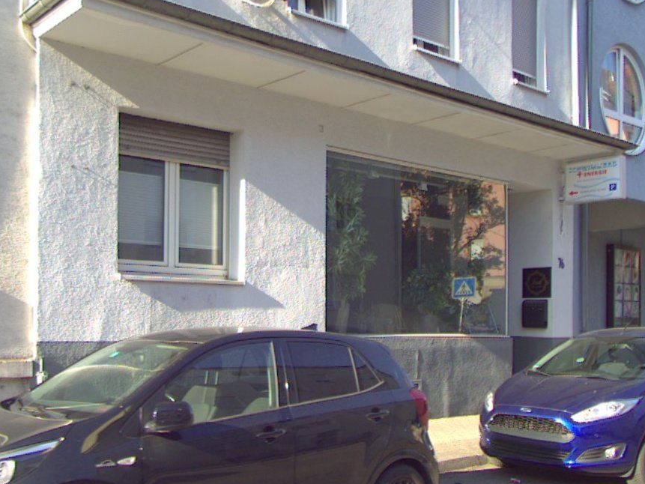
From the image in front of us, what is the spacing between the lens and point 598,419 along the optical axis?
7109mm

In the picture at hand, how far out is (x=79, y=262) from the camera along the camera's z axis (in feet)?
23.5

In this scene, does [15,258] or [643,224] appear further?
[643,224]

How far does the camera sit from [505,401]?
7560mm

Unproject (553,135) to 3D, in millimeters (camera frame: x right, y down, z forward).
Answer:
(3393, -1512, 12086)

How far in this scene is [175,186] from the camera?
8476 millimetres

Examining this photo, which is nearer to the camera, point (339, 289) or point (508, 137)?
point (339, 289)

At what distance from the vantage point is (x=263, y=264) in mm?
8797

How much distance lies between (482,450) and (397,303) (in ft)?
13.0

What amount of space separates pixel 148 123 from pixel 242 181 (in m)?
1.27

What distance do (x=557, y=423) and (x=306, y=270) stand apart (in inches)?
132

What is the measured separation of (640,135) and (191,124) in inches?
414

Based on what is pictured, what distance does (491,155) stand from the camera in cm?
1215

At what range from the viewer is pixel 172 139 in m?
8.27

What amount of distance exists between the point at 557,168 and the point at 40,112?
926 cm

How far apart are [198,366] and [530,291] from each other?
901cm

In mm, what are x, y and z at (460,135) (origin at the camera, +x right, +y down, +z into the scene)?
(1974, -1495, 11635)

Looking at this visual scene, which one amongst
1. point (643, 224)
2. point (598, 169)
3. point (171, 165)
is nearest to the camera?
point (171, 165)

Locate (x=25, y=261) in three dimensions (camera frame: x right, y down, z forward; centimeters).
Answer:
(-287, 17, 679)

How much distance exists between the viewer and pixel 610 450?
7051 mm

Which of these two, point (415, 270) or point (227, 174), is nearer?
point (227, 174)

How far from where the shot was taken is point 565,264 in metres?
13.7

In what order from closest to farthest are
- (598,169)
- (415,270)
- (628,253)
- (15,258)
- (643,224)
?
(15,258)
(415,270)
(598,169)
(643,224)
(628,253)
